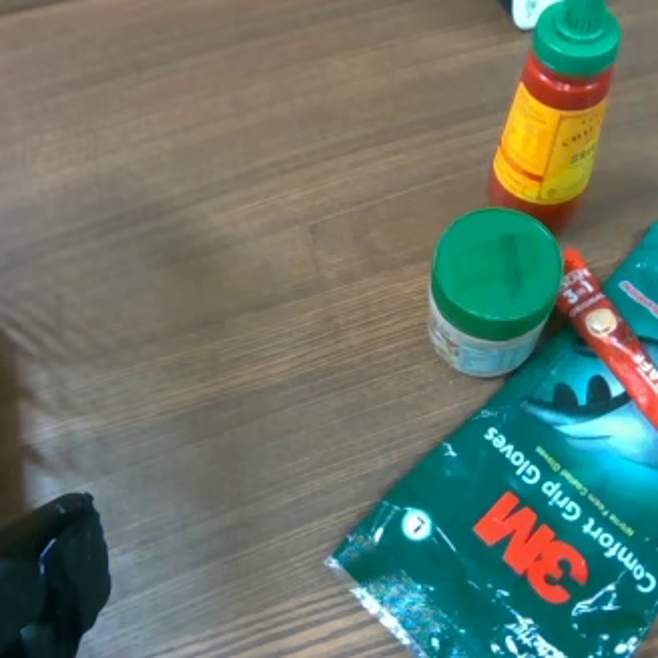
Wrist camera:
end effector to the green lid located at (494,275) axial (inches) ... 8.9
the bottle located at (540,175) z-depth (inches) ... 14.5
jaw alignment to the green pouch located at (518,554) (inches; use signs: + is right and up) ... (+2.0, -7.4)
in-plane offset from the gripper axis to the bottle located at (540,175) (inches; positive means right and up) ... (+2.7, -1.1)
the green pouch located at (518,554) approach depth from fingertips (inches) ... 6.5
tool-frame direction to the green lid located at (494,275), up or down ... down
